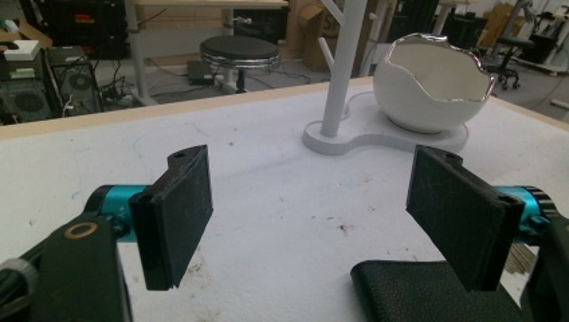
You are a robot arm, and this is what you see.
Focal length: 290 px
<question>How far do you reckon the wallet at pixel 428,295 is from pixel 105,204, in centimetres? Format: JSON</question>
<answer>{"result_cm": 18.0}</answer>
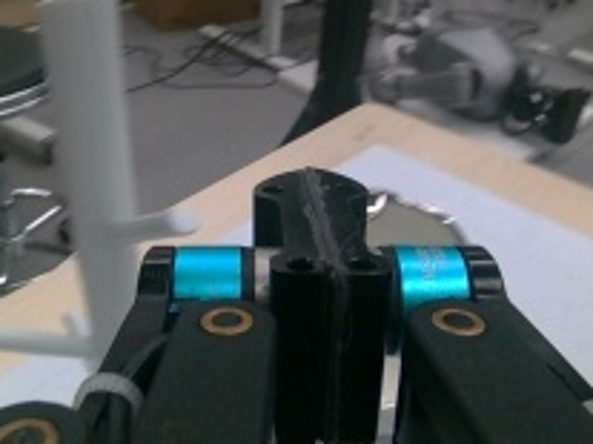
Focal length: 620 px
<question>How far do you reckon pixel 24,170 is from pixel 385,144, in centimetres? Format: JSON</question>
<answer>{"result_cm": 123.2}</answer>
